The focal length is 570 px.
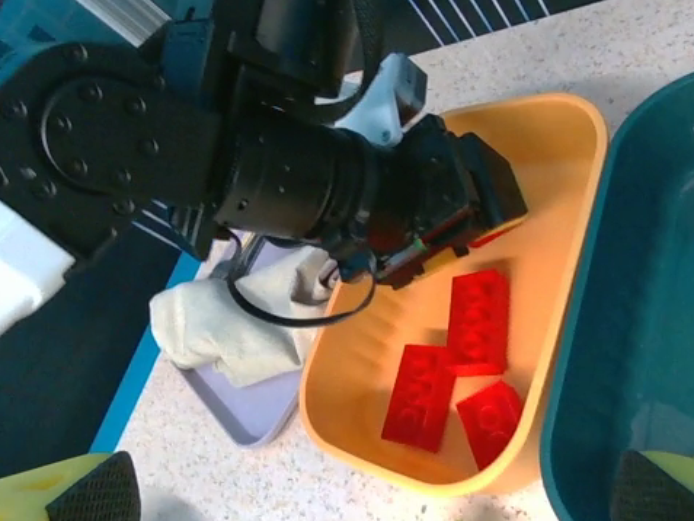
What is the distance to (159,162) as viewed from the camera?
19.6 cm

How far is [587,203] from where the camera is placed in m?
0.290

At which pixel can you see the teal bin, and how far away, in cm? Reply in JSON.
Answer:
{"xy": [684, 280], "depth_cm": 30.2}

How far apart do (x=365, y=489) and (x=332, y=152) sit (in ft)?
0.780

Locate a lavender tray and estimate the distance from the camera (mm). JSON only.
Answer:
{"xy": [255, 411], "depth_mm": 483}

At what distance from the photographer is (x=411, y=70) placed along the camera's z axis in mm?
331

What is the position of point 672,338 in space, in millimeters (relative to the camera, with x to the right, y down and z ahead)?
(172, 41, 292)

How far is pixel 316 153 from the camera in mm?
246

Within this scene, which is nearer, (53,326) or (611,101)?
(611,101)

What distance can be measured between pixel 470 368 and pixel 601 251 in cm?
10.8

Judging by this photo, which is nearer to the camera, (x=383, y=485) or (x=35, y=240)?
(x=35, y=240)

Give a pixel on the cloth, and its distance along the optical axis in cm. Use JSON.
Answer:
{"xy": [226, 323], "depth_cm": 49.5}

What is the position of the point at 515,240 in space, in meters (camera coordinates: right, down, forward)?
(0.116, -0.013, 0.388)

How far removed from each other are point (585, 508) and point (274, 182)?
19.2 centimetres

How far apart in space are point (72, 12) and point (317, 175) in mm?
524

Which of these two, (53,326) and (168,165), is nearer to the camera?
(168,165)

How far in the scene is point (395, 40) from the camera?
1.874ft

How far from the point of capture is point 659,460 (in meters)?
0.081

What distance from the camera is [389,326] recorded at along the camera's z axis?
41.0 cm

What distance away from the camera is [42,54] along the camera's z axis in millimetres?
173
